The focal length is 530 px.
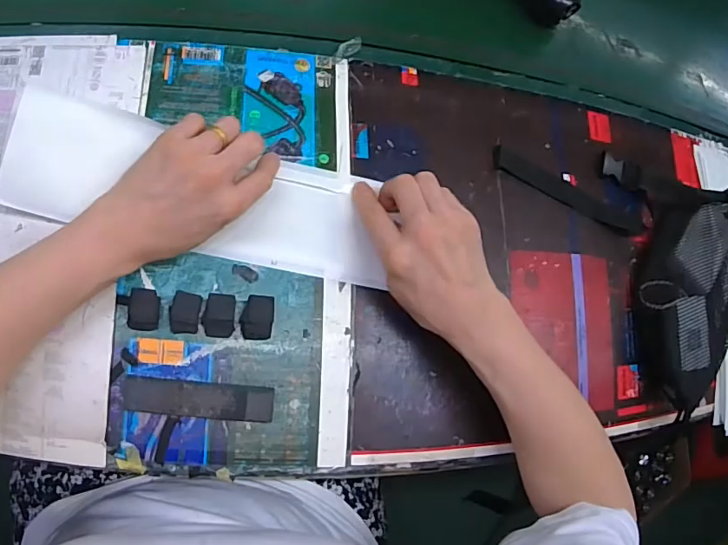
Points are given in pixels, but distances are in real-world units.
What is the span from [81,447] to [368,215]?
0.298 m

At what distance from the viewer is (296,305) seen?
0.434 metres

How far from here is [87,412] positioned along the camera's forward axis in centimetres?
35.8

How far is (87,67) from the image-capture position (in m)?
0.413

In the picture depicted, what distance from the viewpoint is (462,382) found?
0.469 meters

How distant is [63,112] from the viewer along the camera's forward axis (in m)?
0.365

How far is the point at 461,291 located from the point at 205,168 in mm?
214

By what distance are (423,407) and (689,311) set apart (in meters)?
0.336

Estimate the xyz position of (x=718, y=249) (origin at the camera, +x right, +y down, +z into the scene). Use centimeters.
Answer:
(45.8, -1.8, 56.8)

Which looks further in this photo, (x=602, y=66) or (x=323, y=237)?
(x=602, y=66)

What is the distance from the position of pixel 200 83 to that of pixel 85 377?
278 millimetres

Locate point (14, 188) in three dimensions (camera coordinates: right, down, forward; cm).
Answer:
(-27.7, -6.5, 35.6)

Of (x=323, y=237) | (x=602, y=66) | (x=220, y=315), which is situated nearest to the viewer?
(x=220, y=315)

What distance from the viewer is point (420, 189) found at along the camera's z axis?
42.3cm

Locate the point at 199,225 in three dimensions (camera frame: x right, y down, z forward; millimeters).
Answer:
(-119, -34, 373)

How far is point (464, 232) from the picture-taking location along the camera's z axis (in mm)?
418

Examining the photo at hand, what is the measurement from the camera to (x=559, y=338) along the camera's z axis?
0.508m

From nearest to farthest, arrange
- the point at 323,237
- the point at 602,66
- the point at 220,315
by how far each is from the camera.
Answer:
the point at 220,315, the point at 323,237, the point at 602,66

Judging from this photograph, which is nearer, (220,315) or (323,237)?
(220,315)

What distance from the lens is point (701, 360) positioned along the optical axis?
0.510m

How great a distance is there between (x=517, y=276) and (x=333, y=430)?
23.0cm

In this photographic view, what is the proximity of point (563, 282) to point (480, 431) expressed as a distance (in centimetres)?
17.3
